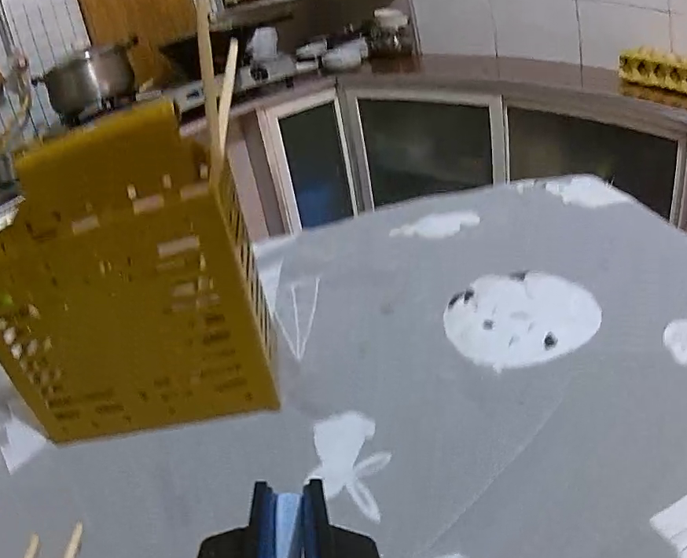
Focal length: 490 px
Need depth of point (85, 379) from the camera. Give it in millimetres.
235 millimetres
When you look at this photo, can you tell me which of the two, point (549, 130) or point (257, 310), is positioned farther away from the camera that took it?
point (549, 130)
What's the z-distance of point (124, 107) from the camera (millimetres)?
1123 millimetres
